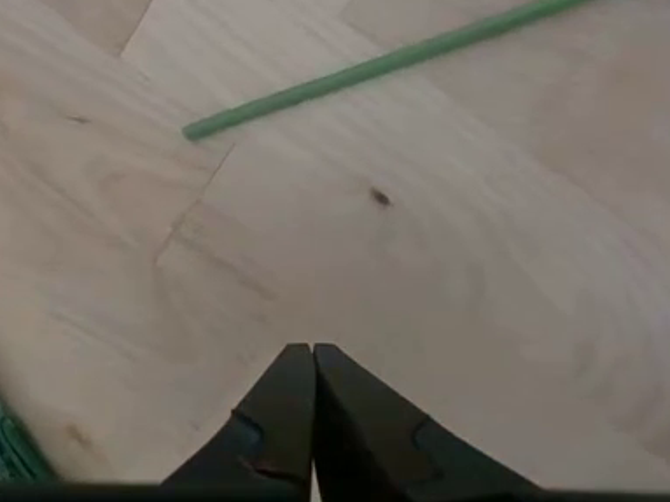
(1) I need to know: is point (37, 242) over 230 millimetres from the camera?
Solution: no
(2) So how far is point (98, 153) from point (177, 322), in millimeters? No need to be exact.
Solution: 62 millimetres
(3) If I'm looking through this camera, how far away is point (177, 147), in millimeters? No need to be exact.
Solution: 175 millimetres
